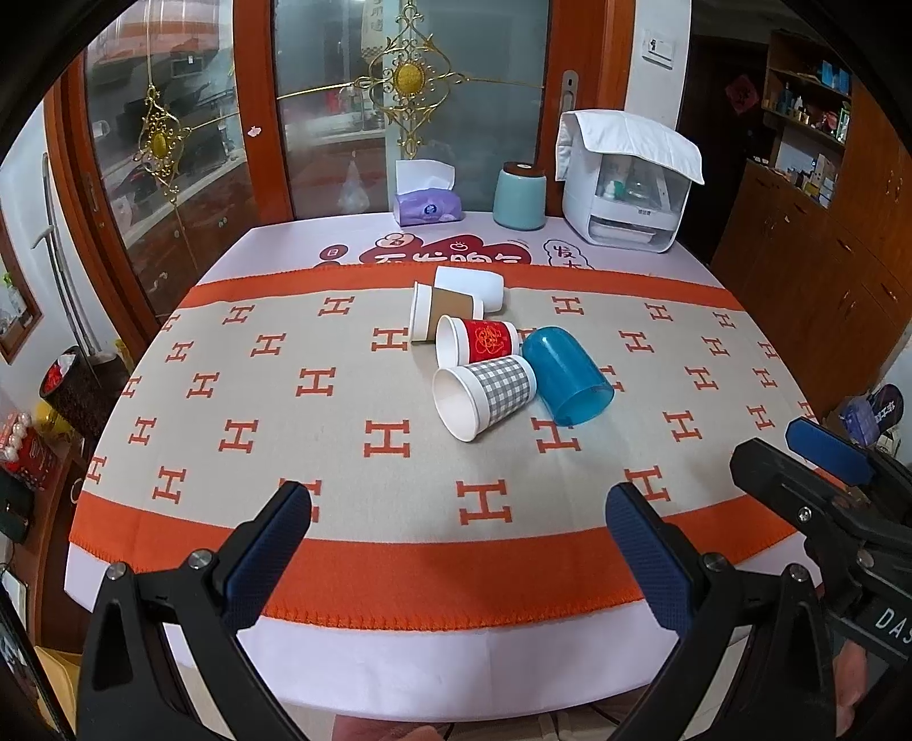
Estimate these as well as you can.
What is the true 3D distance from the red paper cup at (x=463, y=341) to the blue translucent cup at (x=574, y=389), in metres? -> About 0.121 metres apart.
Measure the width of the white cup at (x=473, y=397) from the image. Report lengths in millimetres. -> Probably around 59 millimetres.
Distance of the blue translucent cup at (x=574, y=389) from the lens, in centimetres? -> Estimated at 32.2 centimetres.
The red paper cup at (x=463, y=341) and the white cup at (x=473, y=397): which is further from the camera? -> The red paper cup lies farther out.
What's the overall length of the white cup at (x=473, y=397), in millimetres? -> I make the white cup at (x=473, y=397) about 106 millimetres.
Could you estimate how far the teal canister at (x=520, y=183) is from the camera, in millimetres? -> Estimated at 609 millimetres.
